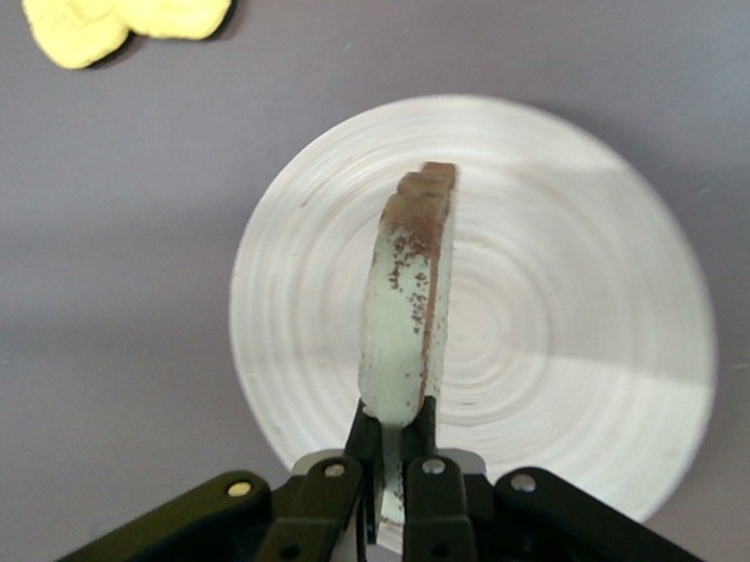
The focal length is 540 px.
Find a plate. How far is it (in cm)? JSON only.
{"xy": [579, 353], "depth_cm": 33.1}
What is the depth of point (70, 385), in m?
0.480
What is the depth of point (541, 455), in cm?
34.4
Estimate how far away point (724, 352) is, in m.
0.326
